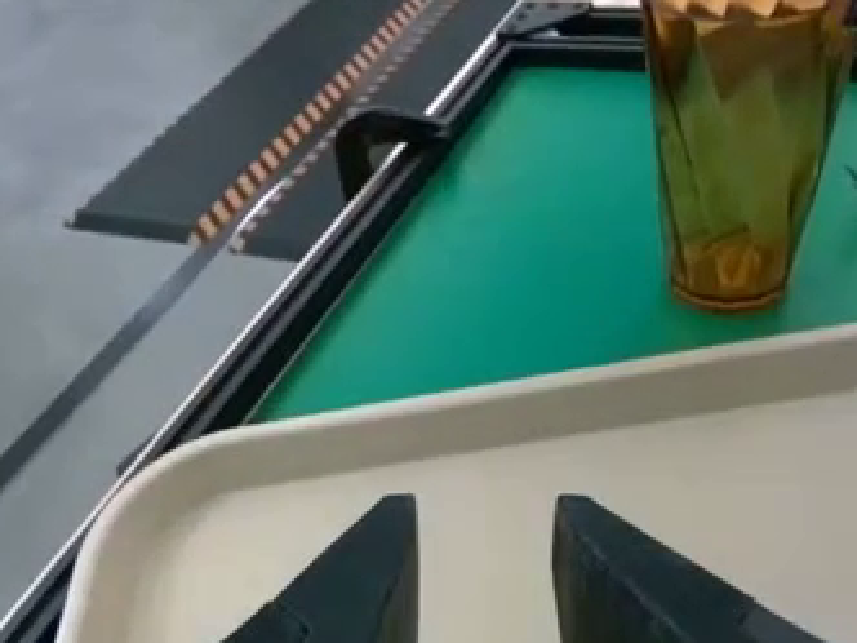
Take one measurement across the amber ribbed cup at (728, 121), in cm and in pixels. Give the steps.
Physical span ≈ 7.3 cm
Endpoints: (654, 121), (835, 121)
Apparent span = 835 - 654 = 181 px
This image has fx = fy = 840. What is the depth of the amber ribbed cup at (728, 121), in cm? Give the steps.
Depth = focal length · physical span / apparent span = 840 · 7.3 / 181 = 33.9 cm
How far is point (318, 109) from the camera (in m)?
2.456
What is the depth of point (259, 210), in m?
2.160
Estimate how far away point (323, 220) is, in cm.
206.6
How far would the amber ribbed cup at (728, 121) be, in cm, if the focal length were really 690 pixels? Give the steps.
Depth = focal length · physical span / apparent span = 690 · 7.3 / 181 = 27.8 cm
